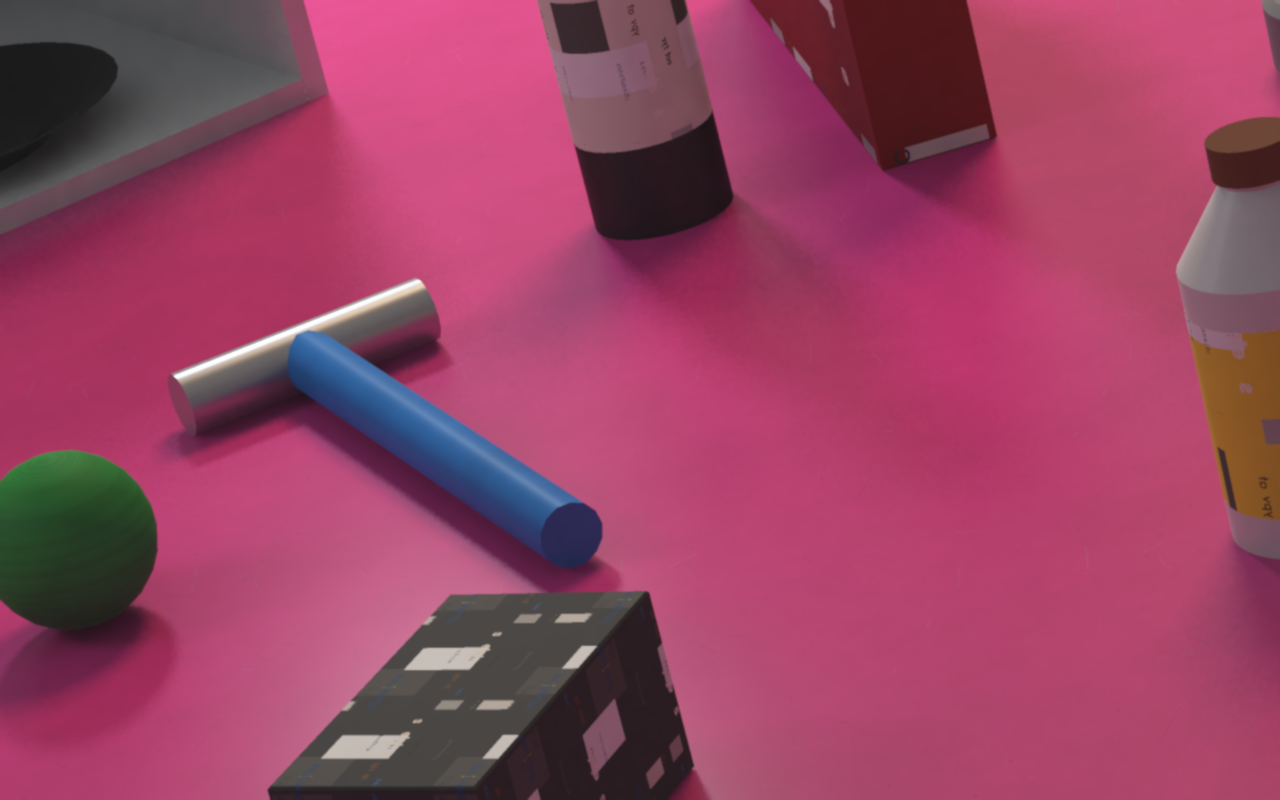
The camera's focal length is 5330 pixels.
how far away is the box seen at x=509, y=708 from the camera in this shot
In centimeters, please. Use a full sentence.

The box seen at x=509, y=708 has a depth from the camera of 167 cm.

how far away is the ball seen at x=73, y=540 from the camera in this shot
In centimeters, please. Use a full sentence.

The ball seen at x=73, y=540 has a depth from the camera of 195 cm.

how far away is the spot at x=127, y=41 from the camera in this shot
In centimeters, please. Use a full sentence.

The spot at x=127, y=41 has a depth from the camera of 262 cm.

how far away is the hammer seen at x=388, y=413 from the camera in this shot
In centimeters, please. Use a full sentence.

The hammer seen at x=388, y=413 has a depth from the camera of 205 cm.

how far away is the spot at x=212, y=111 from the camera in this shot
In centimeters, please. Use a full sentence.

The spot at x=212, y=111 has a depth from the camera of 248 cm.

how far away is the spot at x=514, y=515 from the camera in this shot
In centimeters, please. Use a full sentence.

The spot at x=514, y=515 has a depth from the camera of 194 cm.

